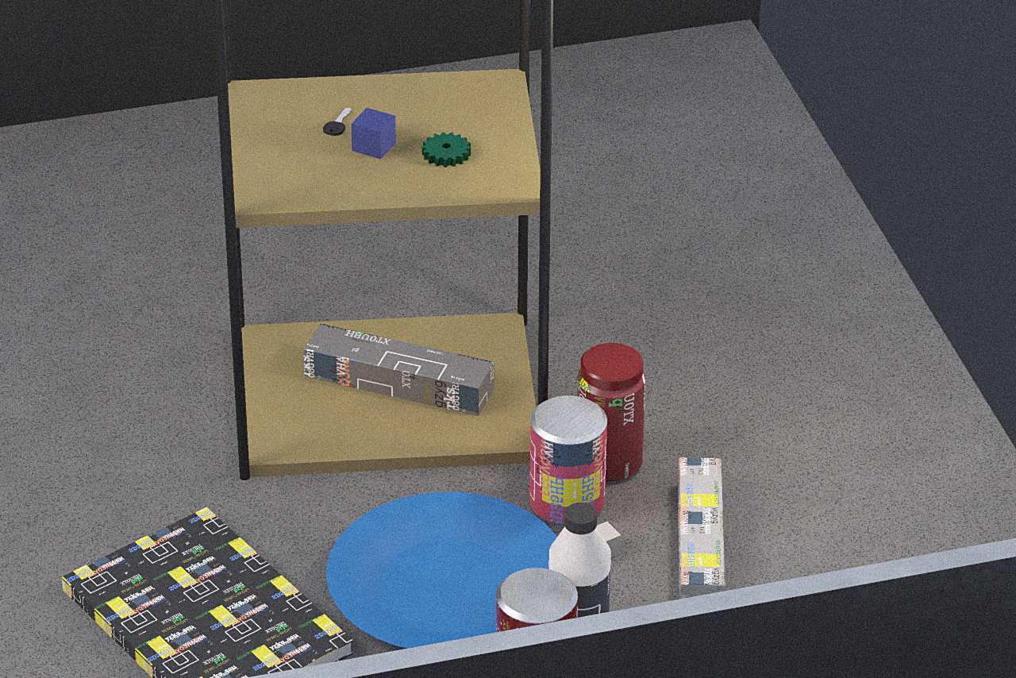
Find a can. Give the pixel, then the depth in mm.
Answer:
(567, 456), 3225 mm

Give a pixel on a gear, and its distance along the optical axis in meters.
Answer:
[446, 149], 3.218 meters

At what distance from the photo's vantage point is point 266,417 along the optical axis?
3.391m

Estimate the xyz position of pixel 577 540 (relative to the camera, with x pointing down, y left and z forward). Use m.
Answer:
(0.183, -0.063, 3.055)

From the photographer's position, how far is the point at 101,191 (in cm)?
373.2

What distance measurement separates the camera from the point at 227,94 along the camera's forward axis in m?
3.061

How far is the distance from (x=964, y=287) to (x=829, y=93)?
0.540 meters

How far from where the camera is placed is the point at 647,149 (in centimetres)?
380.2

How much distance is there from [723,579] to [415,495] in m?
0.324

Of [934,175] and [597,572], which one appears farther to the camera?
[934,175]

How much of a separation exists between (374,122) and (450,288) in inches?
16.23

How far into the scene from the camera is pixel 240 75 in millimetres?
3878

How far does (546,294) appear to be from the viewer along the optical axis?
10.587 feet

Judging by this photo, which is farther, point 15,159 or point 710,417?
point 15,159

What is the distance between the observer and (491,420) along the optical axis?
133.44 inches

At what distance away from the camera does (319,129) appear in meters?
3.262

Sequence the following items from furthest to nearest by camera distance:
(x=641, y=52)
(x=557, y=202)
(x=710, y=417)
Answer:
(x=641, y=52) > (x=557, y=202) > (x=710, y=417)

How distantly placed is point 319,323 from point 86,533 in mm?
385

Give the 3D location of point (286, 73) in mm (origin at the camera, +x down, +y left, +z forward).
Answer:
(-308, 256, 3893)
